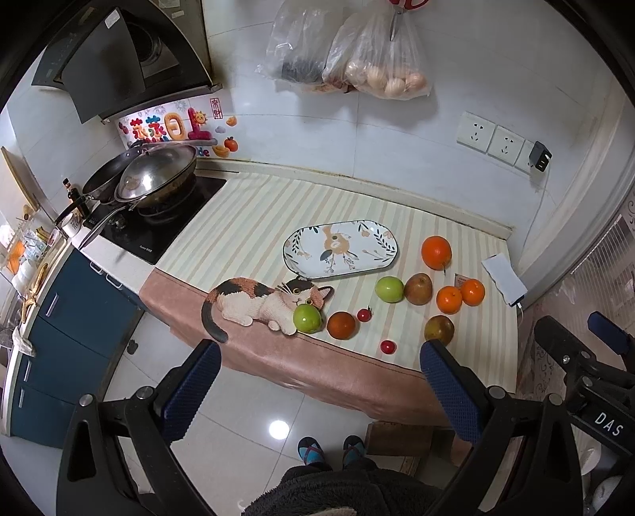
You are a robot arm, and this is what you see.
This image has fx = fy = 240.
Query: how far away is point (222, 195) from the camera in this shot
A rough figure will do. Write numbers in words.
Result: seventy-four centimetres
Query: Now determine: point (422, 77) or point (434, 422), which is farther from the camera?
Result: point (434, 422)
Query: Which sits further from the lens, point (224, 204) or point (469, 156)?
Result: point (224, 204)
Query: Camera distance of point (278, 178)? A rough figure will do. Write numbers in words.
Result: seventy-nine centimetres
